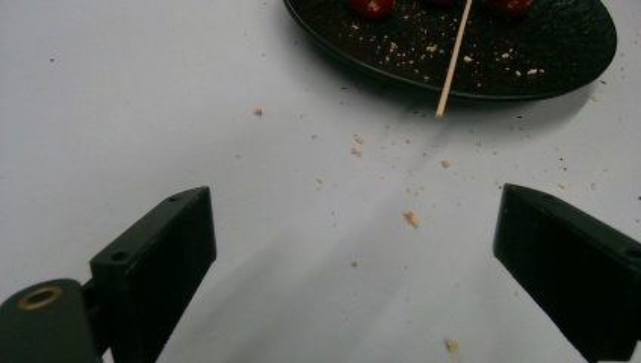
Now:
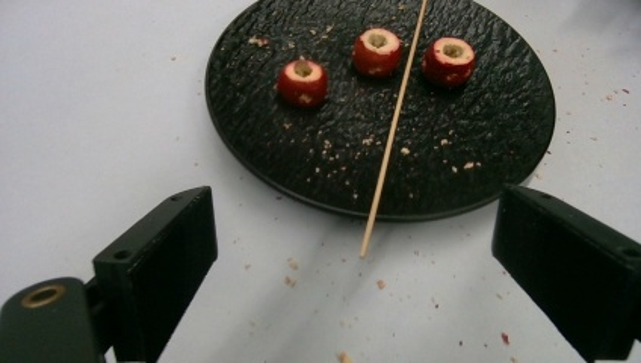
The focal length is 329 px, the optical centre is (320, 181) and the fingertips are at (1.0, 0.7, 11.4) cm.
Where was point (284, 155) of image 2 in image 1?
[355, 45]
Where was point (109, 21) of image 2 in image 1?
out of view
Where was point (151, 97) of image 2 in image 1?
[219, 0]
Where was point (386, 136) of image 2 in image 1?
[451, 46]
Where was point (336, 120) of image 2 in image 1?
[400, 31]
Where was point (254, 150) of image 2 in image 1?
[328, 34]
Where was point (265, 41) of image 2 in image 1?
out of view
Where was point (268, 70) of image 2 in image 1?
out of view
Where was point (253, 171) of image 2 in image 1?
[328, 48]
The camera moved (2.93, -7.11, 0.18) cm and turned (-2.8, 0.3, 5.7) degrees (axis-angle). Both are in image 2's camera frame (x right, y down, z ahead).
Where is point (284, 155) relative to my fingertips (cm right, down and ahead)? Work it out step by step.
Match in image 1: (355, 45)
Lens distortion: small
With the camera's turn undone = (355, 45) rotated by (2.8, -0.3, -5.7) degrees = (339, 23)
Parallax in y = 23 - 155 = -132 px
Pixels from centre = 23 - 181 = -158 px
Depth = (focal length × move down - pixels from centre × move ahead) / parallax = (329 × (-7.11) - (-158) × 0.18) / (-132) = (-2339.19 - (-28.44)) / (-132) = -2310.75 / (-132) = 17.5 cm
Right of the camera = (x - centre x) × depth / focal length = (284 - 320) × 17.5 / 329 = -1.9 cm
Down from the camera = (y - centre y) × depth / focal length = (155 - 181) × 17.5 / 329 = -1.4 cm
From the fingertips = (right, down, depth) - fingertips = (-1.9, -1.4, 17.5) - (1.0, 0.7, 11.4) = (-2.9, -2.1, 6.1) cm
Would the fingertips close on that exact spot? no
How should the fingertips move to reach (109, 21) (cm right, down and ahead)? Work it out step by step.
Match in image 1: out of view, so can't triangulate
Depth ≈ 25.6 cm
Right of the camera ≈ -16.6 cm
Down from the camera ≈ -12.6 cm
From the fingertips = (right, down, depth) - fingertips = (-16.6, -12.6, 25.6) - (1.0, 0.7, 11.4) = (-17.6, -13.3, 14.2) cm
Would the fingertips close on that exact spot? no
